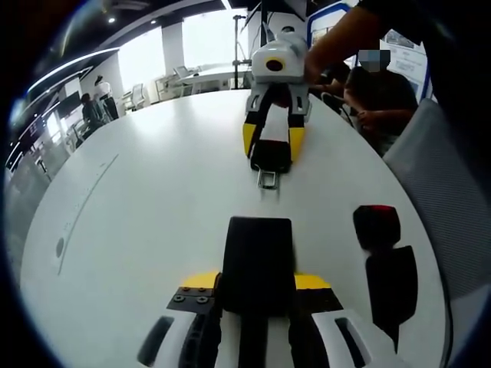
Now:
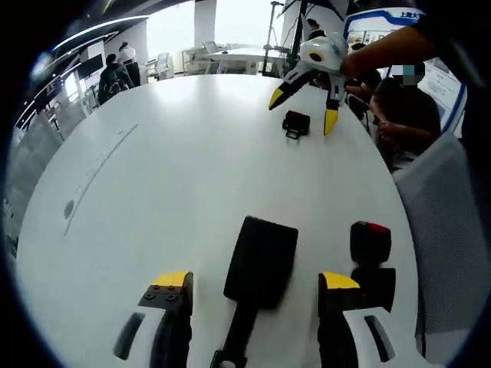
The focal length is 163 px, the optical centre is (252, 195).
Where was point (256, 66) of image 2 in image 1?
[228, 83]
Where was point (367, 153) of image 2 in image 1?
[351, 142]
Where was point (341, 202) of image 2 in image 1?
[337, 193]
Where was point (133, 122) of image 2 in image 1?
[114, 153]
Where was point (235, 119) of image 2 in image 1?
[213, 133]
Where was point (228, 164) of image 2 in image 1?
[212, 177]
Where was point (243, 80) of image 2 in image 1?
[216, 96]
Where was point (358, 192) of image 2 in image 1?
[352, 179]
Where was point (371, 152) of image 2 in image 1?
[355, 139]
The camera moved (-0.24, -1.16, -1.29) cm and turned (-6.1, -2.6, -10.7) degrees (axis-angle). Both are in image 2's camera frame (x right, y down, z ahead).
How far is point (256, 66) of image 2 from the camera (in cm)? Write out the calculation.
Match in image 1: (228, 83)
Lens distortion: too large to triangulate
Depth by eye ≈ 219.9 cm
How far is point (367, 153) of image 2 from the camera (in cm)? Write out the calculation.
Match in image 1: (351, 142)
Lens distortion: too large to triangulate
Depth by eye ≈ 27.9 cm
